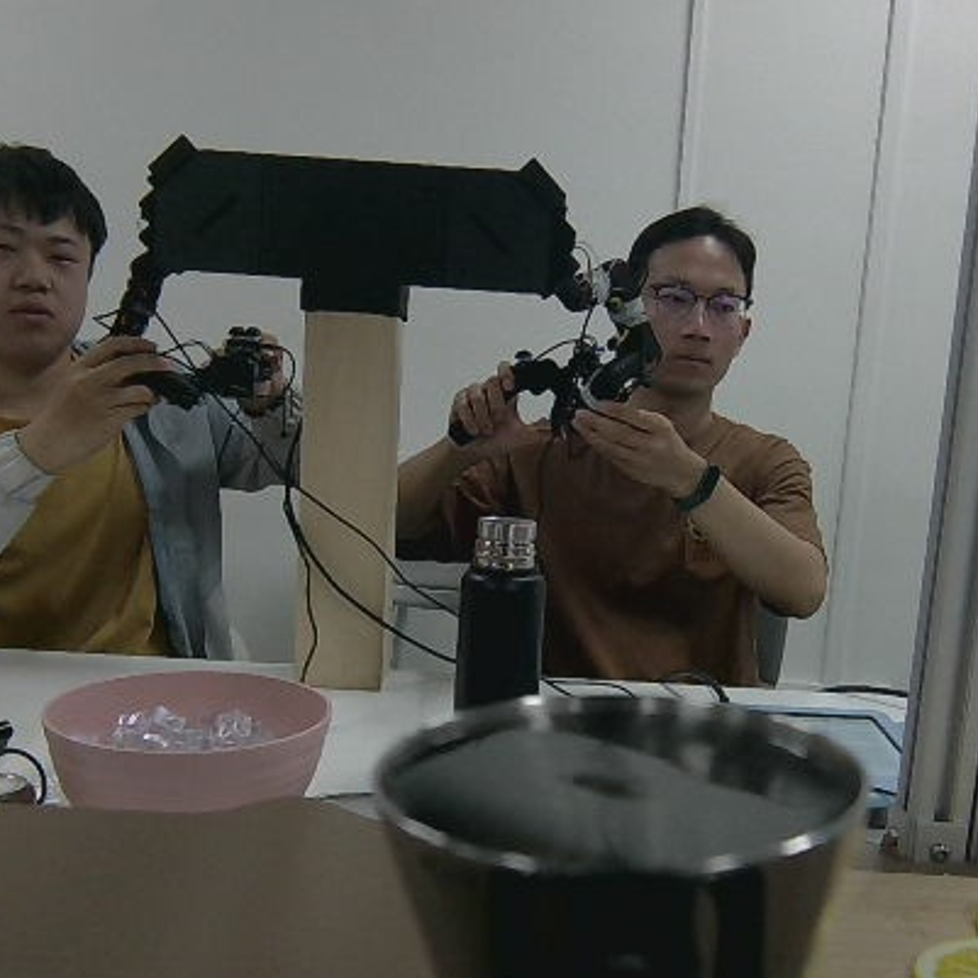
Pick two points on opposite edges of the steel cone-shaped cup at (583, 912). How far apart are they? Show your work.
Physical size ≈ 6.6 cm
Edges: (415, 912), (823, 912)
Size in pixels = 823 - 415 = 408 px
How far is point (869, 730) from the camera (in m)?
1.050
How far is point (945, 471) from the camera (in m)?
0.563
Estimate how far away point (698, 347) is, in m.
1.497
